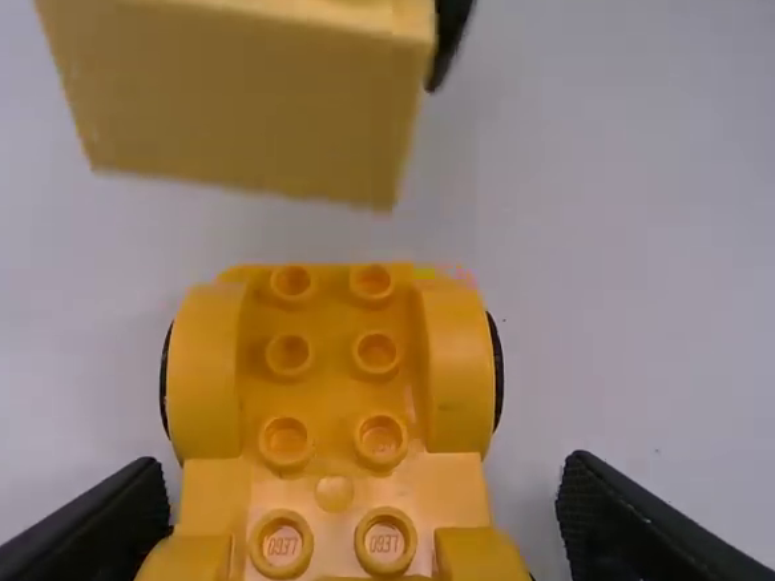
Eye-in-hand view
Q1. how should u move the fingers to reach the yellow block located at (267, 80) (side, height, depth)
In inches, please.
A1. 0.3 inches left, 2.7 inches up and 1.0 inches back

